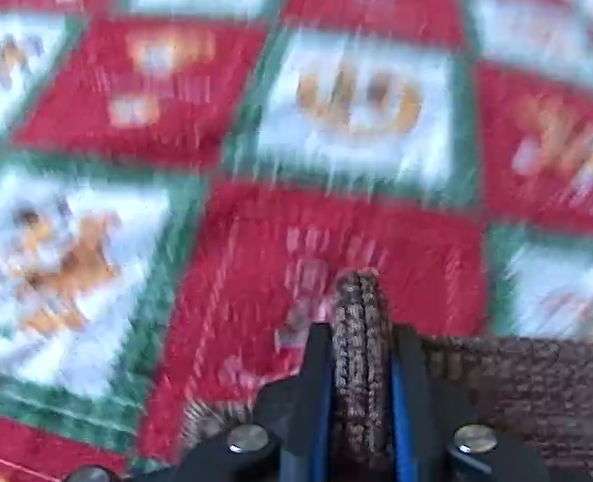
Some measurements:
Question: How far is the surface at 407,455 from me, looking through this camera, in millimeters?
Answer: About 73 millimeters.

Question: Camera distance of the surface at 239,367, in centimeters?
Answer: Close to 14 centimeters.

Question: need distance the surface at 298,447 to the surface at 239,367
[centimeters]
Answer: Around 6 centimeters.

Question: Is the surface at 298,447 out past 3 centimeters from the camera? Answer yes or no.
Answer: yes

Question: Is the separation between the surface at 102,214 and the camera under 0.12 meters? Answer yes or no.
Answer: no

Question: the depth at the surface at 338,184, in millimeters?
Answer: That's 176 millimeters.

